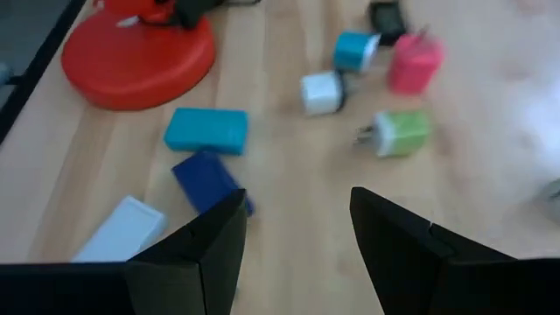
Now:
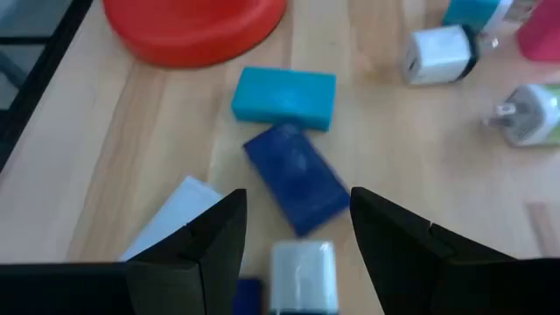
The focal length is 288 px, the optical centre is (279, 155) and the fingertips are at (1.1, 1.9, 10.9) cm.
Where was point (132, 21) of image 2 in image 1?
[85, 74]
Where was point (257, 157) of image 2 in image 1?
[182, 177]
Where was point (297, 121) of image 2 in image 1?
[216, 148]
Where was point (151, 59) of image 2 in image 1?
[102, 104]
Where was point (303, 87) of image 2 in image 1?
[221, 123]
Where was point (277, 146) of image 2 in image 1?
[198, 169]
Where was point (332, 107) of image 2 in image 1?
[245, 136]
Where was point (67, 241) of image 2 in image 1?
[27, 248]
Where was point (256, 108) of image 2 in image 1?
[185, 140]
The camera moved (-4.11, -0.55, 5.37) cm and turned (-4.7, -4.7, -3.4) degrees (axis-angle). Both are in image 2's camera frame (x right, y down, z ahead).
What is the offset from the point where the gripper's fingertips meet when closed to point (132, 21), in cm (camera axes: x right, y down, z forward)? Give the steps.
Match in image 1: (85, 74)
Lens distortion: small
With the camera's turn undone = (85, 74) rotated by (4.7, 4.7, 3.4) degrees = (118, 42)
Disparity in y = 42 - 21 = 21 px
Pixels from centre = 42 - 155 = -113 px
Depth = (focal length * move down - pixels from centre * move ahead) / disparity = (288 * (-0.55) - (-113) * 5.37) / 21 = (-158.4 - (-606.81)) / 21 = 448.41 / 21 = 21.4 cm
Right of the camera ~ -11.1 cm
Down from the camera ~ -10.1 cm
From the fingertips = (right, down, depth) - fingertips = (-11.1, -10.1, 21.4) - (1.1, 1.9, 10.9) = (-12.2, -12.0, 10.5) cm
Is that point where the fingertips would close? no
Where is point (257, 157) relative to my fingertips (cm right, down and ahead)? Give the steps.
Match in image 1: (182, 177)
Lens distortion: small
With the camera's turn undone = (182, 177) rotated by (4.7, 4.7, 3.4) degrees = (207, 148)
Disparity in x = 207 - 257 = -50 px
Pixels from centre = 207 - 279 = -72 px
Depth = (focal length * move right - pixels from centre * move ahead) / disparity = (288 * (-4.11) - (-72) * 5.37) / (-50) = (-1183.68 - (-386.64)) / (-50) = -797.04 / (-50) = 15.9 cm
Right of the camera = (x - centre x) * depth / focal length = (257 - 279) * 15.9 / 288 = -1.2 cm
Down from the camera = (y - centre y) * depth / focal length = (157 - 155) * 15.9 / 288 = 0.1 cm
From the fingertips = (right, down, depth) - fingertips = (-1.2, 0.1, 15.9) - (1.1, 1.9, 10.9) = (-2.3, -1.8, 5.0) cm
Is that point where the fingertips would close? no
